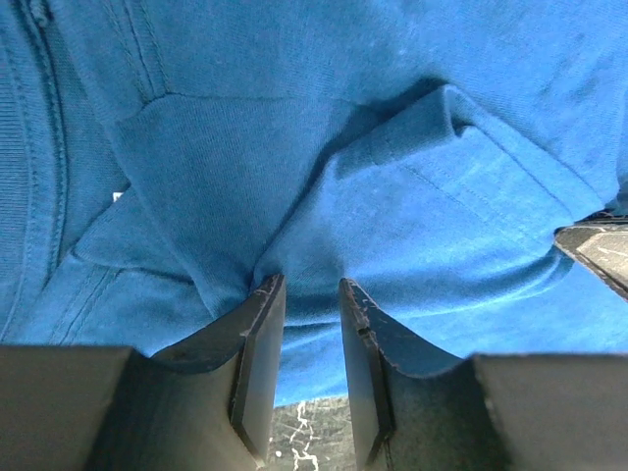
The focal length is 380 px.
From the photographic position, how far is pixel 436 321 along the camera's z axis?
0.666 feet

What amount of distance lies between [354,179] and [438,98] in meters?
0.035

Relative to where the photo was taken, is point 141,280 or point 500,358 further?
point 141,280

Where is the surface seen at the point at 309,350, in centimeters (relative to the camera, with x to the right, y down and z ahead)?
(-0.3, 5.1, 17.5)

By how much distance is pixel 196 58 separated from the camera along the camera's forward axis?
94 mm

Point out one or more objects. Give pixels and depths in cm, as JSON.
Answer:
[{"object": "wrinkled blue cloth", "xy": [392, 196], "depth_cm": 13.7}]

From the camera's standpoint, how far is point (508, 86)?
122 mm

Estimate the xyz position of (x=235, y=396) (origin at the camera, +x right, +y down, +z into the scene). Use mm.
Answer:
(-13, 26, 63)

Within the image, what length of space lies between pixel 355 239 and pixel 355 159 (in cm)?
3.2

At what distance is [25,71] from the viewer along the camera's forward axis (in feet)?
0.294

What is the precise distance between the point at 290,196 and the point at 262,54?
0.145 ft

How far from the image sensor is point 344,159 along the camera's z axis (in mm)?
122

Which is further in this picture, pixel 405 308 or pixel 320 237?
pixel 405 308

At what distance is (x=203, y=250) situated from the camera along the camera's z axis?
12.4cm

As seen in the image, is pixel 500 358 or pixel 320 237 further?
pixel 320 237

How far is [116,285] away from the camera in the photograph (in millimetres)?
123

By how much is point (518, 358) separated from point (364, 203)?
0.340 feet

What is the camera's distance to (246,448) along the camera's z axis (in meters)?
0.076
